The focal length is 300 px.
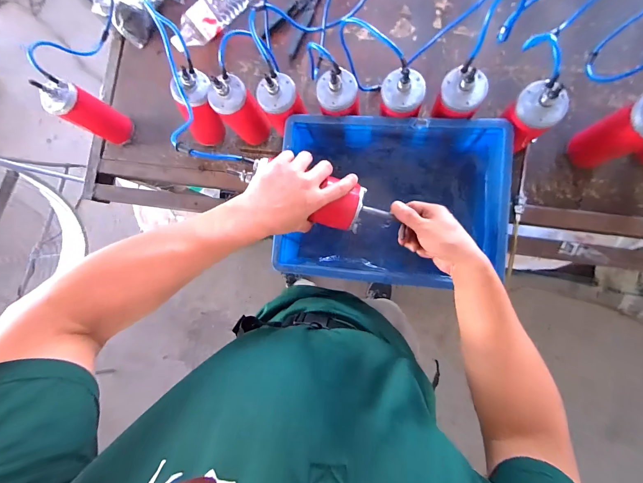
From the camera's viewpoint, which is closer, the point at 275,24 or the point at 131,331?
the point at 275,24

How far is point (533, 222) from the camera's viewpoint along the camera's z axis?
2.008 feet

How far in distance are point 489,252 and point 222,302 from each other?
1293 mm

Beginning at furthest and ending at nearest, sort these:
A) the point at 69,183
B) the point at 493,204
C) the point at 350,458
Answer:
the point at 69,183 → the point at 493,204 → the point at 350,458

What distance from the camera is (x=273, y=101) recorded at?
1.796 ft

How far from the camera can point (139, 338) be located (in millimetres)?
1425

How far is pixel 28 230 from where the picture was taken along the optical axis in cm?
125.5

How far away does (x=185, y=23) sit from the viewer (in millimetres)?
726

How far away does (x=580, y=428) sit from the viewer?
1.337 meters

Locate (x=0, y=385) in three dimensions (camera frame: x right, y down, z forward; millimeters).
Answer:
(-235, 105, 222)

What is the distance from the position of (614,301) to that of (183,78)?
5.573 ft

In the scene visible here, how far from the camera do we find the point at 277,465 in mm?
210

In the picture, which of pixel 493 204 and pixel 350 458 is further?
pixel 493 204

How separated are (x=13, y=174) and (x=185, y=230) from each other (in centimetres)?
122.4

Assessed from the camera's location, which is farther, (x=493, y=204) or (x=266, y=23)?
(x=266, y=23)

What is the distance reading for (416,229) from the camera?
45.6 cm

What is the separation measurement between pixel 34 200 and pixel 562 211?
5.781ft

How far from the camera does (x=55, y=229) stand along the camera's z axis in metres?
1.452

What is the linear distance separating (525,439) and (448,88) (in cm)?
51.4

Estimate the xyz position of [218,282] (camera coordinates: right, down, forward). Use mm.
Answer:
(-514, 204, 1502)

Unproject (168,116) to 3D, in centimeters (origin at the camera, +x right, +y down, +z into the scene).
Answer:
(-42.5, -34.7, 83.3)

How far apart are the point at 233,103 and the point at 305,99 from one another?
0.237m

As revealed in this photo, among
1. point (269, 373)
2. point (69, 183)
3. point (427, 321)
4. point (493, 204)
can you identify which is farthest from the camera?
point (69, 183)
